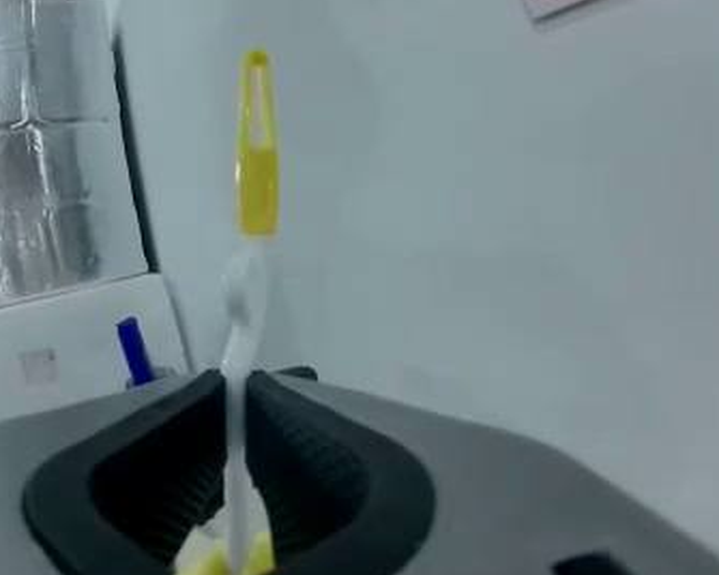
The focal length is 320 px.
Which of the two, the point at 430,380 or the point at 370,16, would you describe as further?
the point at 430,380

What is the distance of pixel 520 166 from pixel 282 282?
0.251 meters

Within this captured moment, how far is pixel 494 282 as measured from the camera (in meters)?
0.228

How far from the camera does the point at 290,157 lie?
0.971ft

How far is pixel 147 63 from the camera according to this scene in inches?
16.02

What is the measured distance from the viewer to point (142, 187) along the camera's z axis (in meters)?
0.530

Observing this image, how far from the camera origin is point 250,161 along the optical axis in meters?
0.111

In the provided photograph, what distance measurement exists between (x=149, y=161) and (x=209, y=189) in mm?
231

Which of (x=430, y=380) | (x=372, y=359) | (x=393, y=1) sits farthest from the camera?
(x=372, y=359)

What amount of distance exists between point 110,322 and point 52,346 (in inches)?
4.18

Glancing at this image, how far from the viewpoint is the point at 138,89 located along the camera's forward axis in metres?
0.446

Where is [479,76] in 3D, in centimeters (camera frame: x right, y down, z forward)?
(8.6, -12.7, 18.7)

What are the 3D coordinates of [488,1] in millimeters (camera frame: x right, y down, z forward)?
(98, -169, 163)

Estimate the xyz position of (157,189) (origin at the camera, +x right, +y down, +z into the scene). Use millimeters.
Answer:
(-359, -171, 487)

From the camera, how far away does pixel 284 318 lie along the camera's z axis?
1.205 feet

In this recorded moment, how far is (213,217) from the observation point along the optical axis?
40.4cm

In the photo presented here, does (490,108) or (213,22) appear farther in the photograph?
(213,22)

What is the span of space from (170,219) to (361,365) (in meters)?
0.406

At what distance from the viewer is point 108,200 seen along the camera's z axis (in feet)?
1.567

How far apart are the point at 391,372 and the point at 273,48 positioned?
1.080ft

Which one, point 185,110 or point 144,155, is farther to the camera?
point 144,155

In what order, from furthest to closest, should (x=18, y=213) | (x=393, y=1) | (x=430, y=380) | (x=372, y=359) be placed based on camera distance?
(x=18, y=213)
(x=372, y=359)
(x=430, y=380)
(x=393, y=1)

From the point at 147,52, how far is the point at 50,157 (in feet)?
0.931
